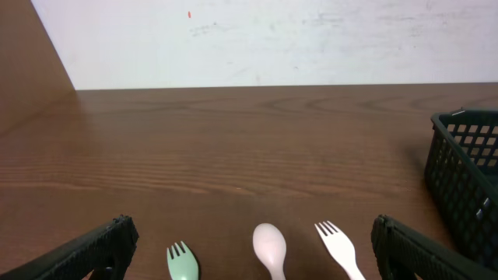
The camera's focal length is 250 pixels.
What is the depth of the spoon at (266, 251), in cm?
25.0
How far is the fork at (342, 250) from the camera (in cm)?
26.0
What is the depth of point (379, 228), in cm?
8.9
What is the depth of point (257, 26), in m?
0.53
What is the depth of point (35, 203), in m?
0.34
